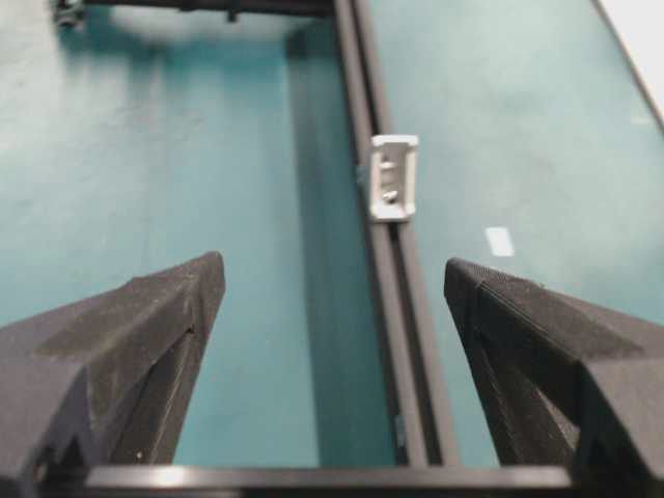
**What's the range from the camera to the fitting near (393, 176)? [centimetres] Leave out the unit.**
31

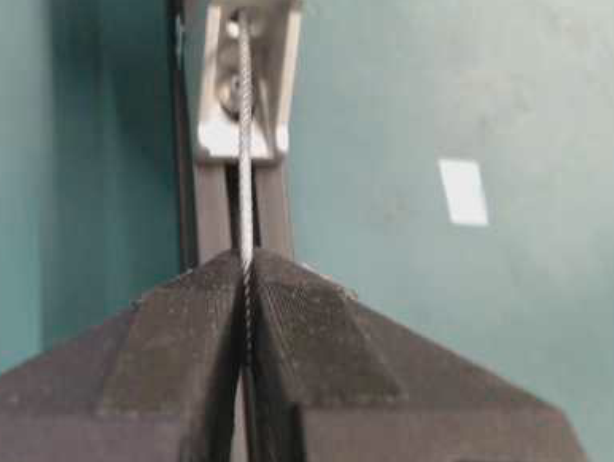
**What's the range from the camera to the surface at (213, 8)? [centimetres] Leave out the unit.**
19

